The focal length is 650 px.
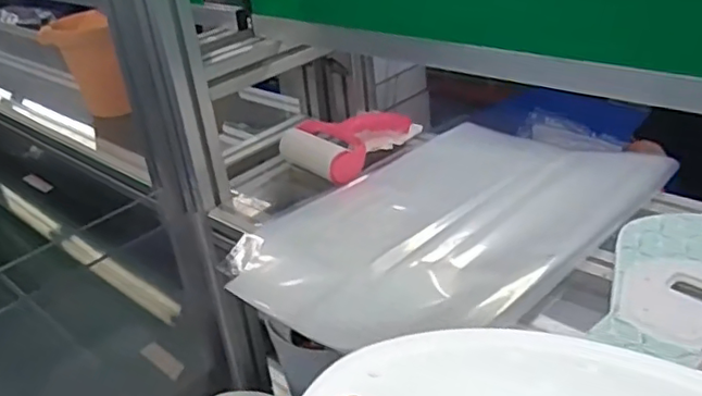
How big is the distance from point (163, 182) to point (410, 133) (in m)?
0.319

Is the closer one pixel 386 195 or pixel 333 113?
pixel 386 195

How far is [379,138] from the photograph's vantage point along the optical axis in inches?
32.55

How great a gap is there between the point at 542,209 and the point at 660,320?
177mm

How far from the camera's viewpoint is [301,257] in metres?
0.631

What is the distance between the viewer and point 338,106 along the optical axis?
0.884 metres

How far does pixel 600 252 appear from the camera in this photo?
0.593m

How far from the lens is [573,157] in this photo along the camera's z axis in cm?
73.4

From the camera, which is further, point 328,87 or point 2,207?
point 2,207

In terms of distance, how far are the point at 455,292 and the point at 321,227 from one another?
171 millimetres

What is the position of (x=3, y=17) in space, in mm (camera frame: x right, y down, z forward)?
(-1150, -596, 2106)

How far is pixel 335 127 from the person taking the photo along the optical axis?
79.8 centimetres

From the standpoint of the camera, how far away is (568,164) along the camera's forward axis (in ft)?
2.345

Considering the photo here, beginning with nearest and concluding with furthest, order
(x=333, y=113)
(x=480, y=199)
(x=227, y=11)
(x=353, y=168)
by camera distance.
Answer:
(x=480, y=199) < (x=353, y=168) < (x=227, y=11) < (x=333, y=113)

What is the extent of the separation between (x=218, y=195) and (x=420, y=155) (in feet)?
0.784

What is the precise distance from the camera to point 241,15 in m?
0.767

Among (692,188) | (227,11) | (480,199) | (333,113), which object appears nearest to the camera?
(480,199)

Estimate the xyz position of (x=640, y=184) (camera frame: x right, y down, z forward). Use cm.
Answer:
(28.7, -1.3, 65.6)

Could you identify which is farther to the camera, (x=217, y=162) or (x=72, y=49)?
(x=72, y=49)

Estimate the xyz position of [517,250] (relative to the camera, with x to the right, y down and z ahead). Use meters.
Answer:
(0.149, 0.047, 0.586)

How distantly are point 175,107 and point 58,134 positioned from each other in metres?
2.191

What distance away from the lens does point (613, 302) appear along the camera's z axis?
20.32 inches

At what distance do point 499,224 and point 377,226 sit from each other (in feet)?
0.385
